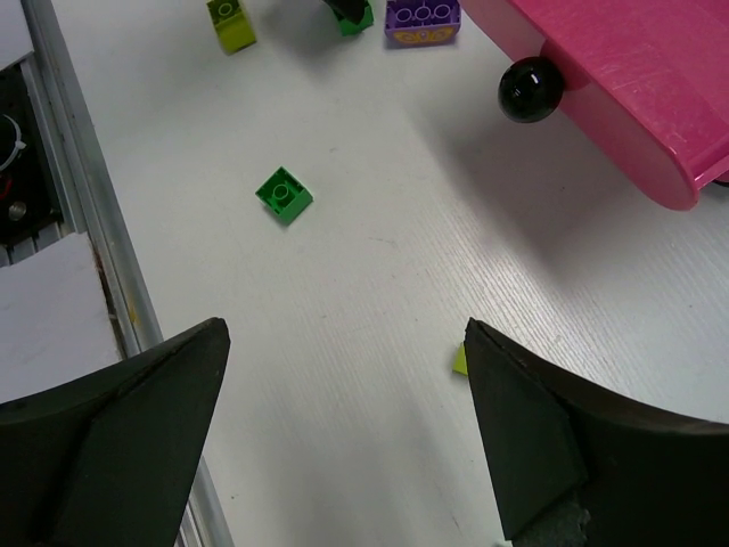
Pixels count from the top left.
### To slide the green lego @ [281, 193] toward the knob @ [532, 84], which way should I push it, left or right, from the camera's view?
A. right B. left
A.

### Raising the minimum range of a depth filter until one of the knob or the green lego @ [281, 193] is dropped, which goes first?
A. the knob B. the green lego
A.

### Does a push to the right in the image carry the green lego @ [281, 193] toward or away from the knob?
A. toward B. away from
A.

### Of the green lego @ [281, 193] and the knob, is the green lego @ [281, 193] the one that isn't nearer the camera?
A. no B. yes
B.

